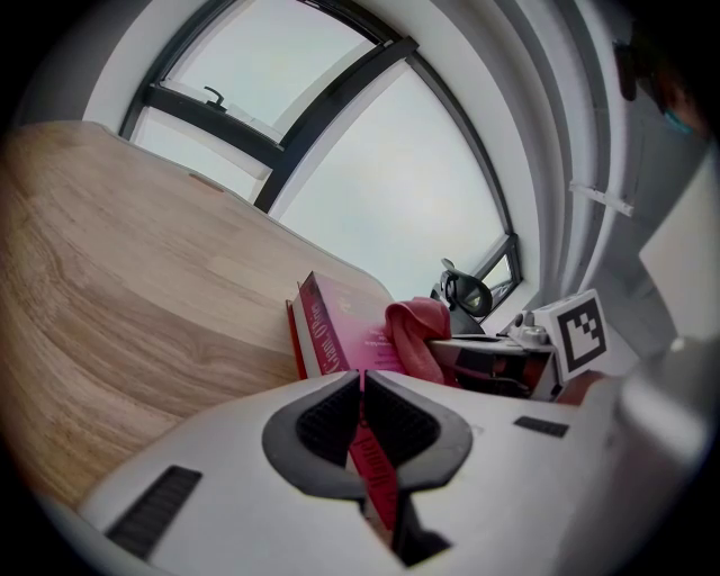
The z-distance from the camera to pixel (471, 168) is 87 centimeters.
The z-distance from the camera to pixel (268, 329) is 17 centimeters.
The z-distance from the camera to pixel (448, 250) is 120 centimeters.
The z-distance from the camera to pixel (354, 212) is 89 centimeters.
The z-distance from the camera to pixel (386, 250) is 107 centimeters.
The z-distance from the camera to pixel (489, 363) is 13 centimeters.
